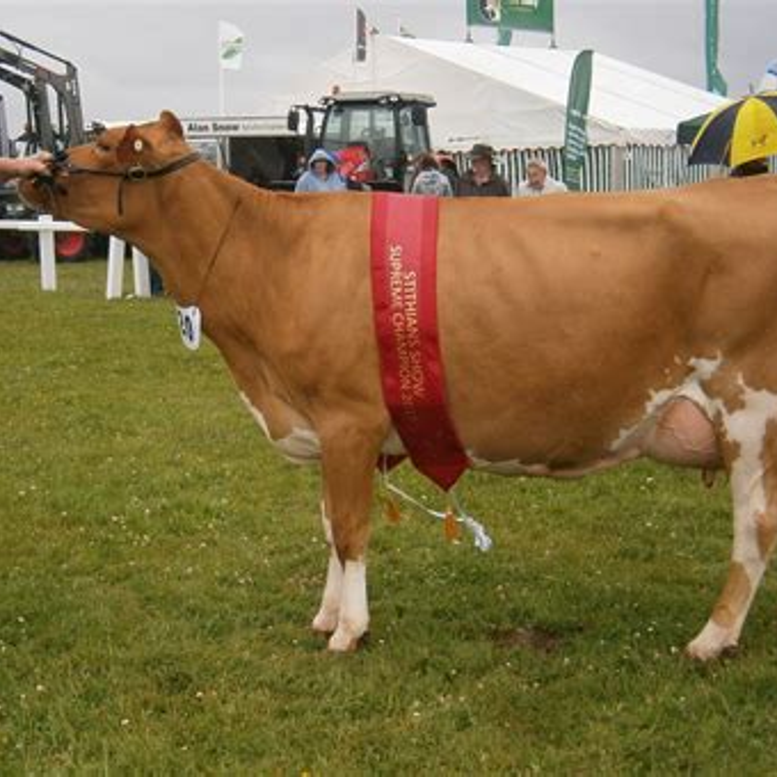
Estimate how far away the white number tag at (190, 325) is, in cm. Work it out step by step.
Edge pixels: (188, 306), (191, 351)
Real span ≈ 17.7 cm
Span in the image = √((191 − 188)² + (351 − 306)²) = 45 px
Focal length ≈ 1160 px
Distance = focal length × real span ÷ span in the image = 1160 × 17.7 ÷ 45 = 456.3 cm
